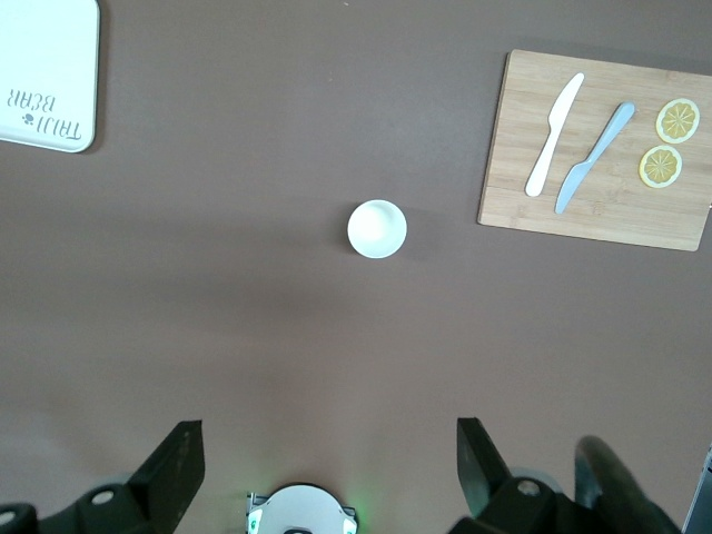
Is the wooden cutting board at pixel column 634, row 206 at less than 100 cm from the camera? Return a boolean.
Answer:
True
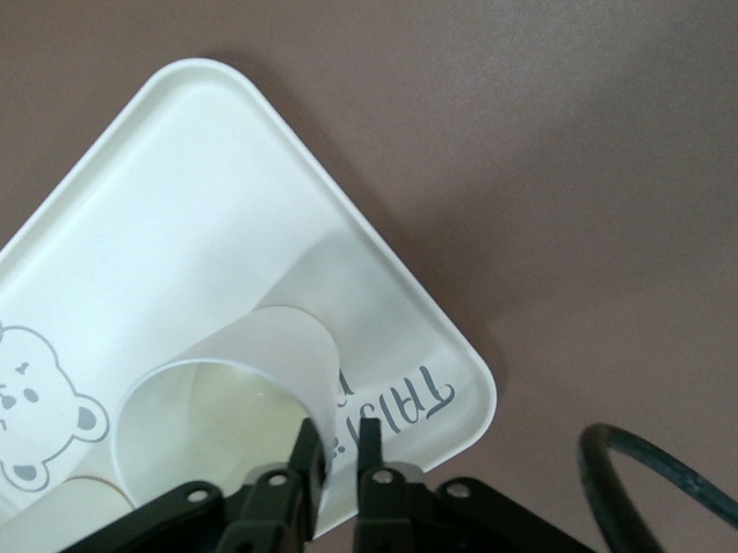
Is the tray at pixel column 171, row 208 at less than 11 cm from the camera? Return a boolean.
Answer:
False
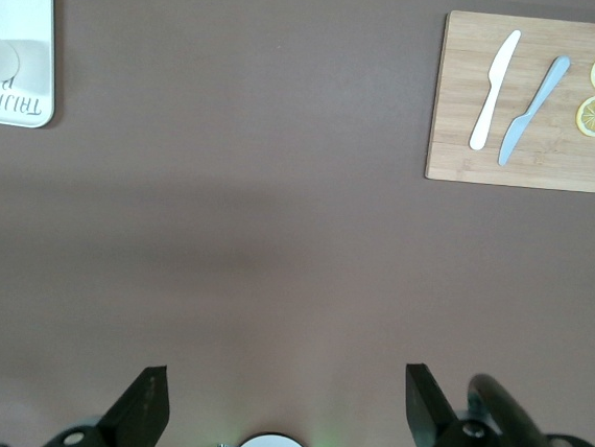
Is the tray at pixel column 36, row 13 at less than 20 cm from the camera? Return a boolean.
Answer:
False
